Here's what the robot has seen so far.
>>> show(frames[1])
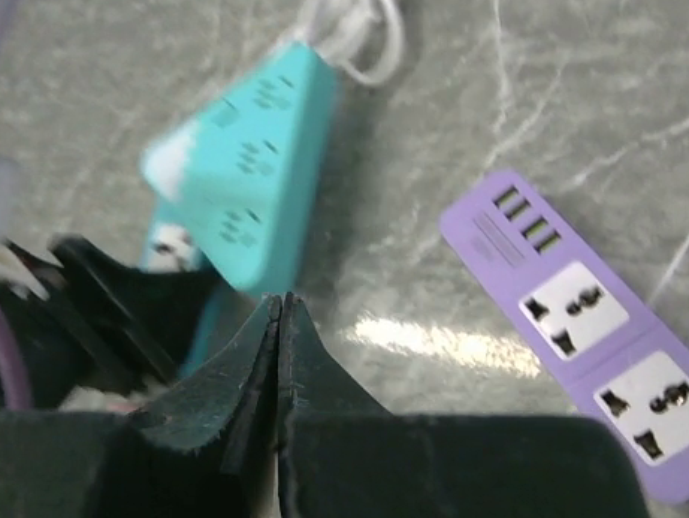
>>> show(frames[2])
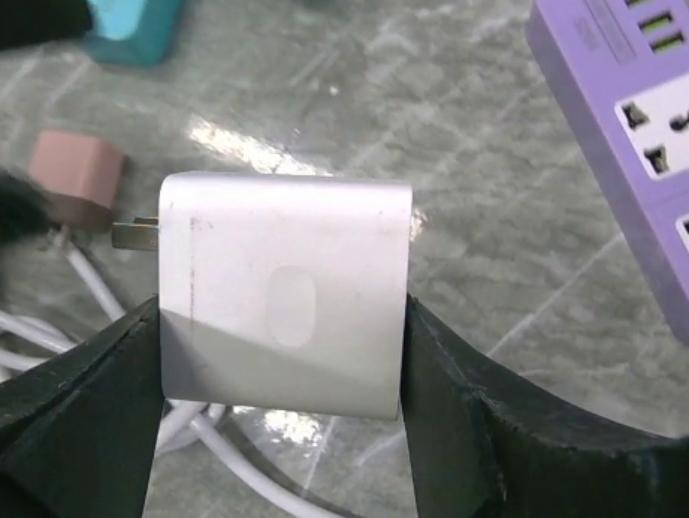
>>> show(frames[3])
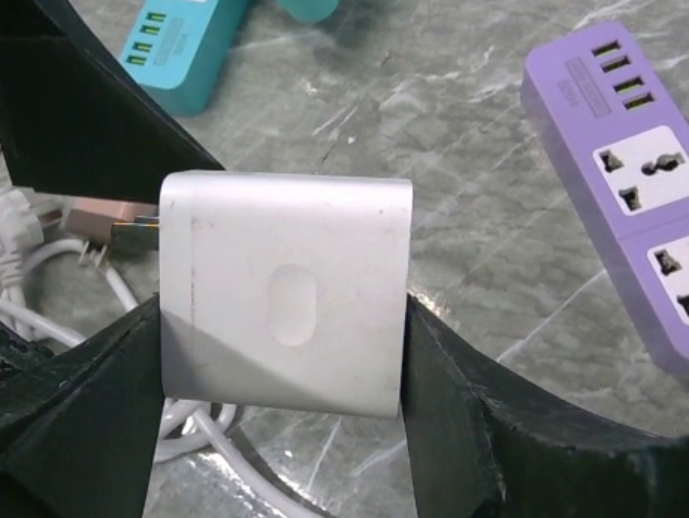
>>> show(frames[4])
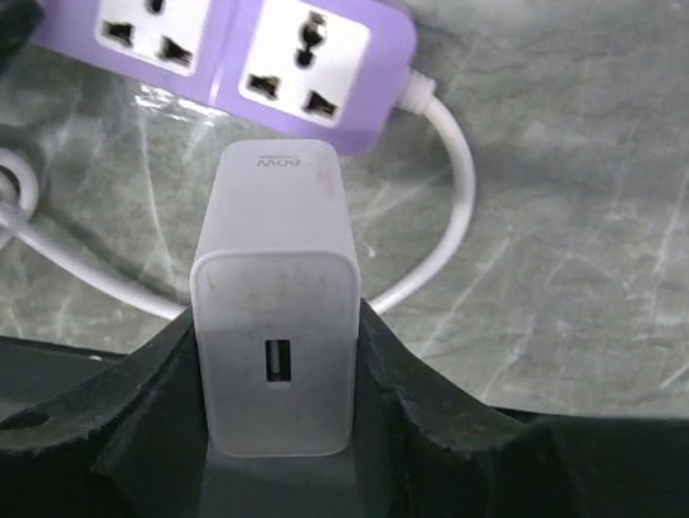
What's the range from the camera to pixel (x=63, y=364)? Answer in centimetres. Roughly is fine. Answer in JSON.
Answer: {"value_cm": 29}
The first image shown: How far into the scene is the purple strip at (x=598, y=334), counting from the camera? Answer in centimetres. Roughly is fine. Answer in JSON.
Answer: {"value_cm": 26}
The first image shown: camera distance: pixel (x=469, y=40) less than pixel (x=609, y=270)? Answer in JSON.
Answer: {"value": false}
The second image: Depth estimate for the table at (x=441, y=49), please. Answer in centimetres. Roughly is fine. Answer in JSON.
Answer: {"value_cm": 28}
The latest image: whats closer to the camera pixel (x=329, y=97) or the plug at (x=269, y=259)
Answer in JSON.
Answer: {"value": "plug at (x=269, y=259)"}
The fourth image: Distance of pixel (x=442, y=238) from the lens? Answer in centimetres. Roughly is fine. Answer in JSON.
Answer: {"value_cm": 24}
